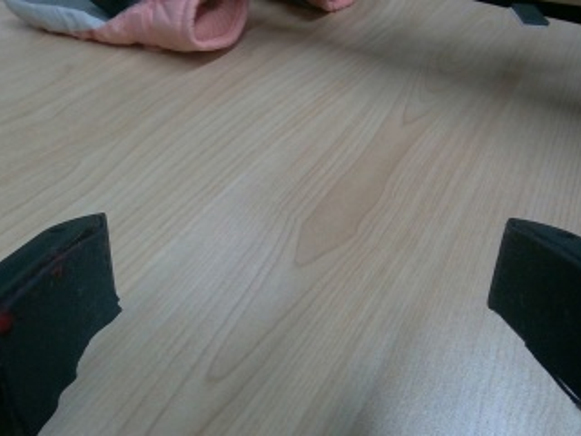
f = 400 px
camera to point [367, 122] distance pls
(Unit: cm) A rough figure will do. About 25 cm from the camera.
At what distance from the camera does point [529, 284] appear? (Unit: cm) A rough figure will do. Somewhere near 8 cm.
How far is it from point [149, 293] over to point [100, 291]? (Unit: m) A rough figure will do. They're about 0.08 m apart.
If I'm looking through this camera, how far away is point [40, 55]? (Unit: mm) Maybe 280 mm.
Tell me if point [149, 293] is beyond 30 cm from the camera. nope
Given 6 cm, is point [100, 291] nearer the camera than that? nope
